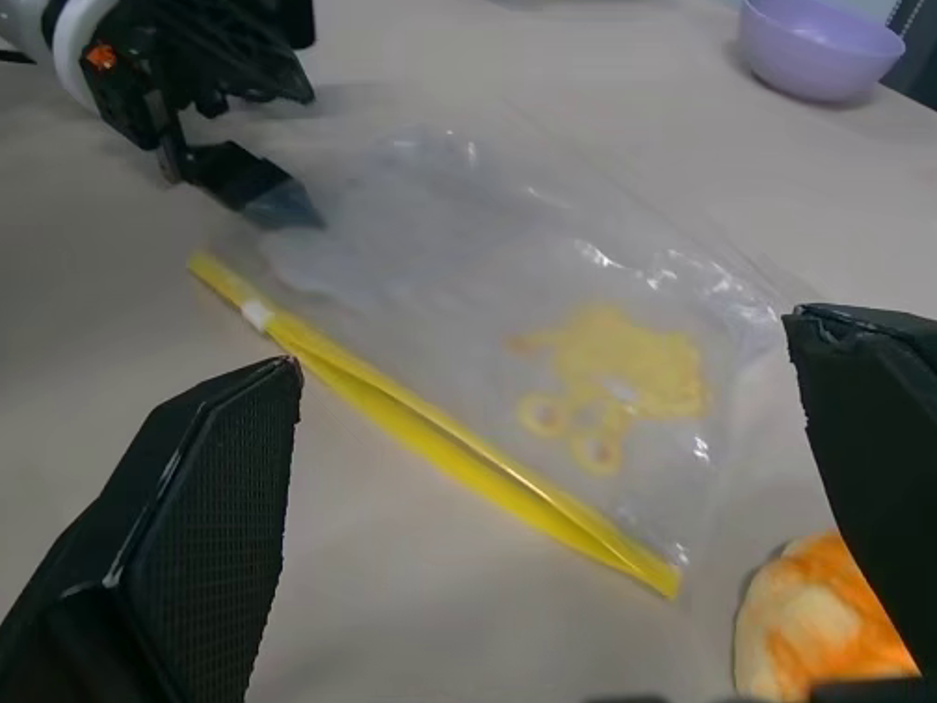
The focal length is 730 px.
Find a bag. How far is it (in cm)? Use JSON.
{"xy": [521, 335], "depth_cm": 30.7}
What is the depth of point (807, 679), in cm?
21.0
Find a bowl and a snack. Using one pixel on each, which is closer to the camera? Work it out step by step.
Bowl: at (818, 43), depth ~ 54.8 cm
Snack: at (809, 642), depth ~ 21.6 cm
Comparison: 21.6 < 54.8
Answer: snack
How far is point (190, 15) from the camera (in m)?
0.29
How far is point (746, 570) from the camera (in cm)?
24.1
